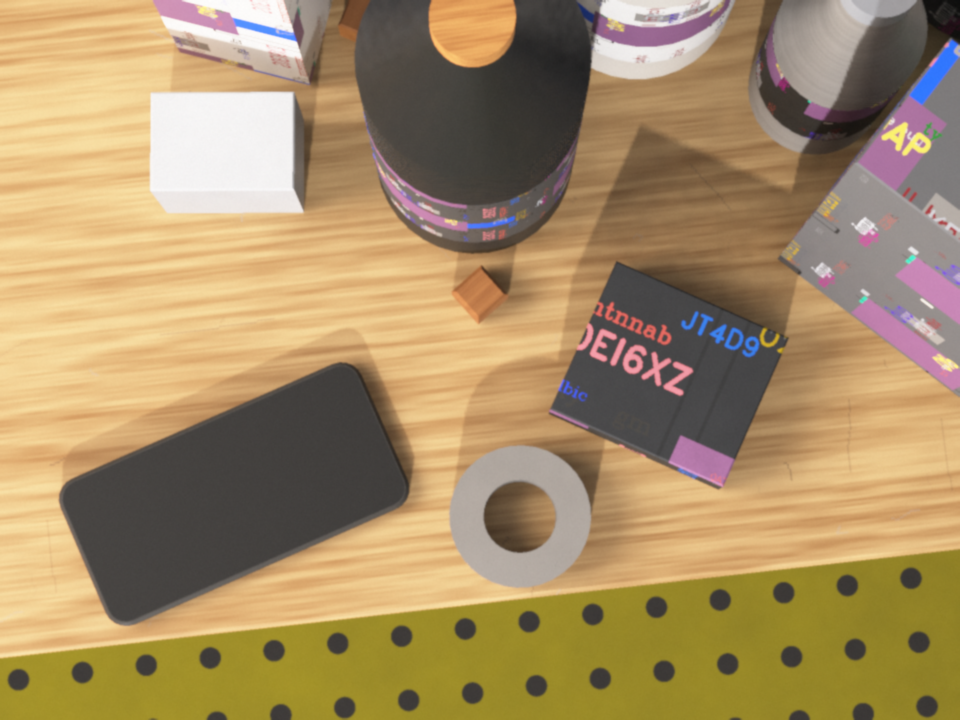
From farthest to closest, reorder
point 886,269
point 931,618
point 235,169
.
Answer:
point 931,618
point 235,169
point 886,269

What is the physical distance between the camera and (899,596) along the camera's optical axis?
2.167m

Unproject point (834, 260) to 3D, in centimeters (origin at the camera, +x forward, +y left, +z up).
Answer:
(124.8, -14.7, 4.1)

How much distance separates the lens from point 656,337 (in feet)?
4.284

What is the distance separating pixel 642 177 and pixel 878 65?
18.4 cm

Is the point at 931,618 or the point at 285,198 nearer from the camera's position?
the point at 285,198

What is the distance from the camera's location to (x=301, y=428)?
1.323m

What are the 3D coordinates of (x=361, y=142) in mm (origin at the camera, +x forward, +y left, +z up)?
(1343, 53, 97)

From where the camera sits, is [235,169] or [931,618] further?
[931,618]

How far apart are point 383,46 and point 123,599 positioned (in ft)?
1.110

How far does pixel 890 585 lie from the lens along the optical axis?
2.167m

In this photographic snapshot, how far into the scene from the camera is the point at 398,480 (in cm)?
132.1

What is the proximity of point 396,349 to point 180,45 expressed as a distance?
165 millimetres

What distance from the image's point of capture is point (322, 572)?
1.326 m

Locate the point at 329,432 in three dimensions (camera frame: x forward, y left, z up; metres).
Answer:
(1.323, 0.066, -0.032)

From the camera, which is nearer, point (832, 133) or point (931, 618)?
point (832, 133)

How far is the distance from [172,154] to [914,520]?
1.193ft

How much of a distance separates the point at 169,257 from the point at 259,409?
0.080 metres

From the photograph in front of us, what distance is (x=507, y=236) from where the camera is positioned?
1296 millimetres

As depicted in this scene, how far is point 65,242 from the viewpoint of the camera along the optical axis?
133.9cm

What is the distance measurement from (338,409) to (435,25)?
32.6 cm

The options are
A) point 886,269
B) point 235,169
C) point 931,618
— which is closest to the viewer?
point 886,269

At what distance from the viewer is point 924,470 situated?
4.362 feet
